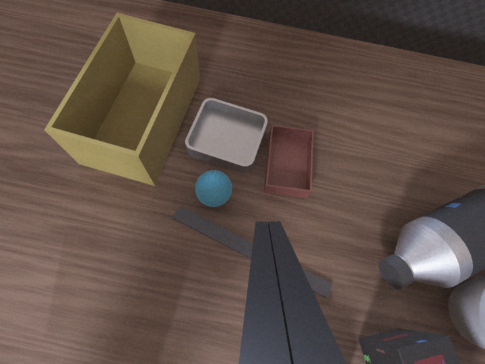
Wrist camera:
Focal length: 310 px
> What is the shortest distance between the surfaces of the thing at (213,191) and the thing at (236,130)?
Roughly 1.7 cm.
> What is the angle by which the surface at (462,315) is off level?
Roughly 82°.
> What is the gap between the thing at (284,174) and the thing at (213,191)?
Roughly 3.7 cm.
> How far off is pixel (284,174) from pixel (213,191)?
Roughly 9.7 cm.
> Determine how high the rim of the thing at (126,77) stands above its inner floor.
Roughly 7.1 cm.
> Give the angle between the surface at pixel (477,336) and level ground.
Roughly 83°.
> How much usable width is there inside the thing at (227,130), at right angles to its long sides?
Roughly 6.8 cm.
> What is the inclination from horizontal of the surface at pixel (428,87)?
Roughly 0°.
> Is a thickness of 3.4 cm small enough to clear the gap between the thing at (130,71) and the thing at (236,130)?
No.
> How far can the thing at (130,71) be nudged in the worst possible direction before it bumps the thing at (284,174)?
Roughly 10.9 cm.
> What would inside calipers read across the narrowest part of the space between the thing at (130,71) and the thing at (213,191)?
Roughly 4.8 cm.
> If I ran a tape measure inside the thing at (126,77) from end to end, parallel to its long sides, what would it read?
Roughly 15.1 cm.
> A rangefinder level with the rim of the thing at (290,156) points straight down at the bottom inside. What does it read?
Roughly 1.9 cm.
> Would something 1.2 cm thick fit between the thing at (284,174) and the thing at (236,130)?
No.
